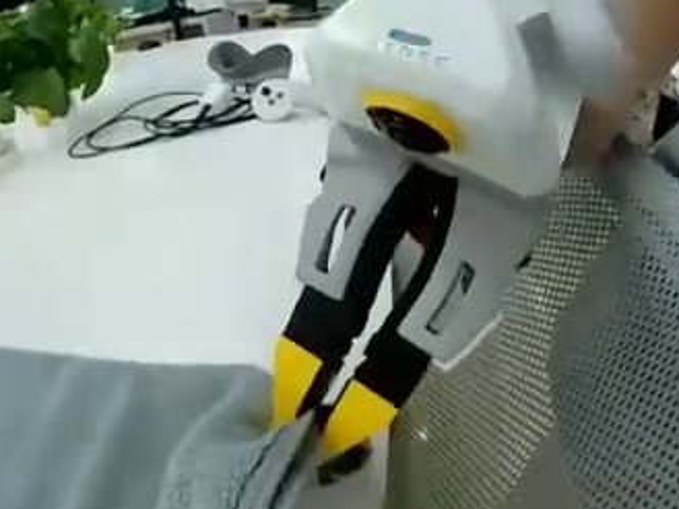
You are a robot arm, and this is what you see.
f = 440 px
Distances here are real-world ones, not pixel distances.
How far are pixel (31, 5) and pixel (395, 238) from each other?
=> 71.5 centimeters
Is pixel (395, 238) or pixel (145, 264) the nearer one?
=> Pixel (395, 238)
Now determine: pixel (31, 5) or pixel (281, 466), which is farther from the camera?
=> Pixel (31, 5)
What depth would a depth sensor at the camera report for pixel (223, 124)?
=> 61.3 centimeters
Compare the depth of pixel (234, 374) and pixel (91, 466). Which is farther?
=> Pixel (234, 374)
